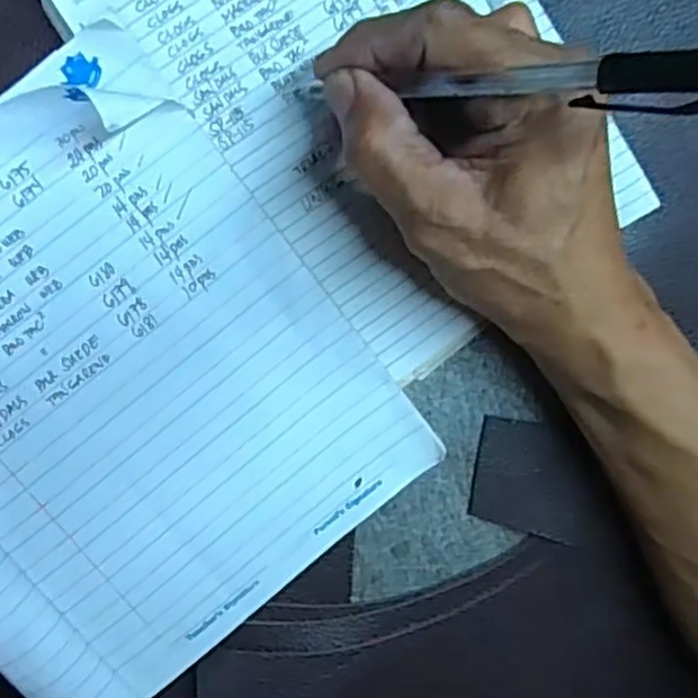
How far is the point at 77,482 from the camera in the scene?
10.34 inches

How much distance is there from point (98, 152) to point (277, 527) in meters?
0.16

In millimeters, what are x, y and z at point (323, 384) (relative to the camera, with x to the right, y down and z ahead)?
(-12, 14, 294)

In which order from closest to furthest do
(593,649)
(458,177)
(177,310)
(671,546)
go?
1. (458,177)
2. (177,310)
3. (671,546)
4. (593,649)

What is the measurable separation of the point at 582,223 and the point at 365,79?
83mm

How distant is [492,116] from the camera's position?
0.24 metres

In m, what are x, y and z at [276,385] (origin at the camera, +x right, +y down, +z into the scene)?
(-0.030, 0.014, 0.288)

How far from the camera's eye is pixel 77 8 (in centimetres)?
25.7

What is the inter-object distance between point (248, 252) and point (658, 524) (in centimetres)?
18.4

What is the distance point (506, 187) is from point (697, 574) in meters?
0.17

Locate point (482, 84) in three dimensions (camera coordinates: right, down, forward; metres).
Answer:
(0.037, -0.077, 0.234)

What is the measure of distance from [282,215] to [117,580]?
0.15m

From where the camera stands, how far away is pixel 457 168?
0.25 meters

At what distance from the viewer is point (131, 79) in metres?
0.26

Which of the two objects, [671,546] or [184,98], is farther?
[671,546]

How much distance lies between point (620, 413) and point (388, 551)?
10.6 centimetres

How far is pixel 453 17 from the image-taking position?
0.23m

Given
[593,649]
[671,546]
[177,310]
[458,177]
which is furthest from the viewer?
[593,649]

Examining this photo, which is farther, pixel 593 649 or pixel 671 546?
pixel 593 649

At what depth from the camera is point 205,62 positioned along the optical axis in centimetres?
27.3

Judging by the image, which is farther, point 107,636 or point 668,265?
point 668,265

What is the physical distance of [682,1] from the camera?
0.33 meters

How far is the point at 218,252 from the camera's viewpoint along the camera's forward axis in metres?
0.28
